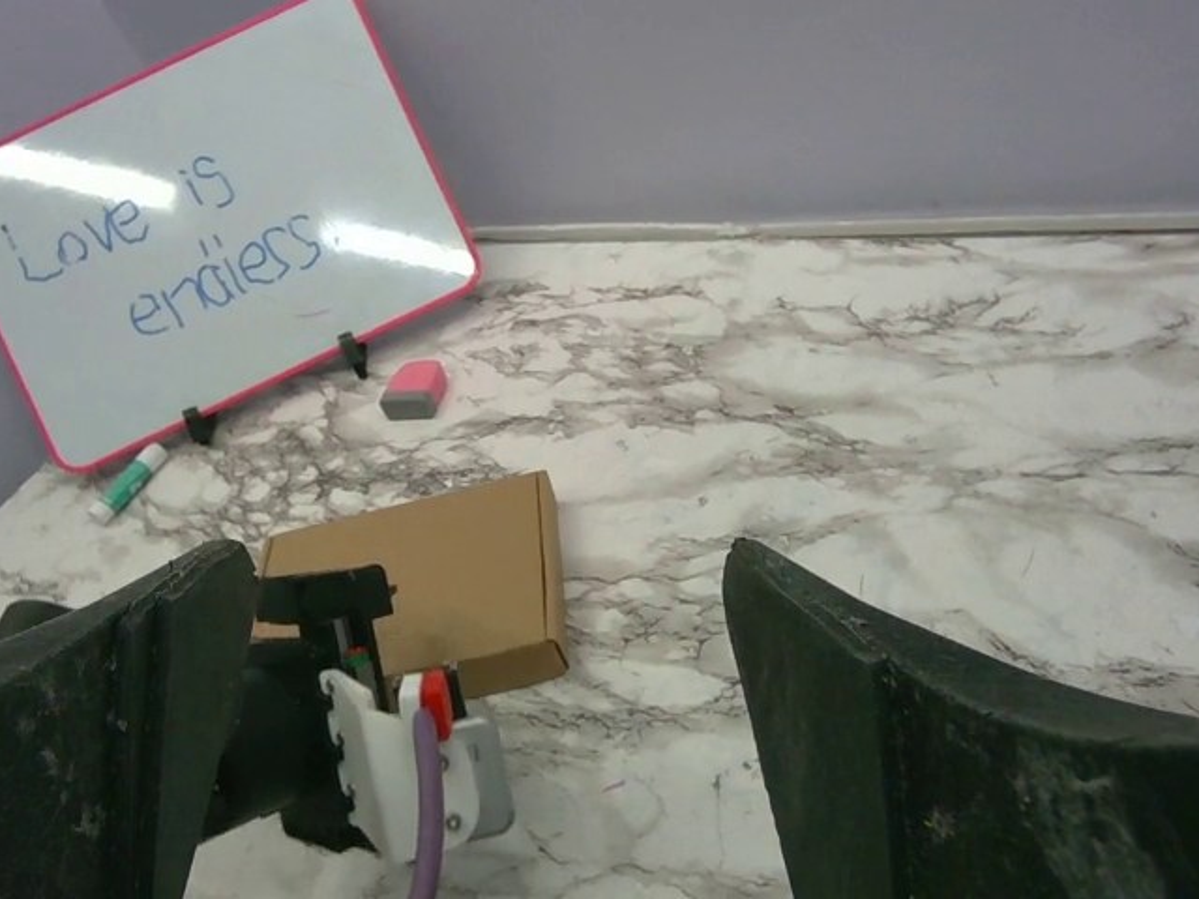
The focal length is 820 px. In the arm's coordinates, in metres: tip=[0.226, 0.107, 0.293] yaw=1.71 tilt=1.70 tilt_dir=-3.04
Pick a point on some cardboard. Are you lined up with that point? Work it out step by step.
Cardboard: at (461, 544)
Where the gripper would land if lowered straight down: below the image
Gap right in the image ≈ -0.105 m
Gap up in the image ≈ 0.235 m
Image right, in the arm's axes = (cos(yaw), sin(yaw)) = (cos(1.71), sin(1.71)) = (-0.139, 0.990)
Image up, in the arm's axes = (-sin(yaw), cos(yaw)) = (-0.990, -0.139)
Move = gap right · image right + gap up · image up = -0.105 · (-0.139, 0.990) + 0.235 · (-0.990, -0.139) = (-0.218, -0.137) m
New position = tip + move = (0.226, 0.107) + (-0.218, -0.137) = (0.008, -0.030) m
Length of the move = √((-0.218)² + (-0.137)²) = 0.257 m
Lined up (within 0.02 m)? 0.257 ≥ 0.02, so no
